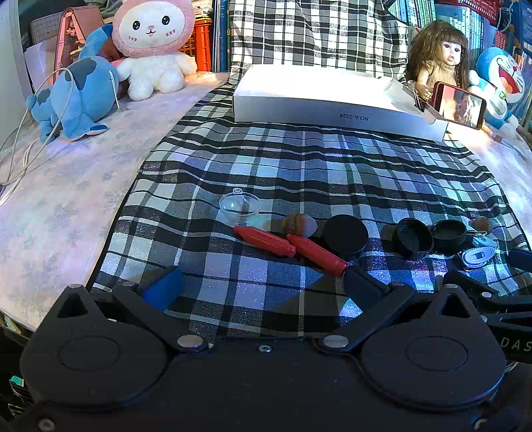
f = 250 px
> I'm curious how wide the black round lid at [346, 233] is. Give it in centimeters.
3.3
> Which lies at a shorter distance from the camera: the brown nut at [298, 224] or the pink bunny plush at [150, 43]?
brown nut
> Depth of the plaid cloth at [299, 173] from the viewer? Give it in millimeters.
231
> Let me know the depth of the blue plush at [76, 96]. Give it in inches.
11.2
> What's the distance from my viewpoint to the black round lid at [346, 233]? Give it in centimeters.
16.8
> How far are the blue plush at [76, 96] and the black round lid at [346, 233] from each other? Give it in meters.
0.426
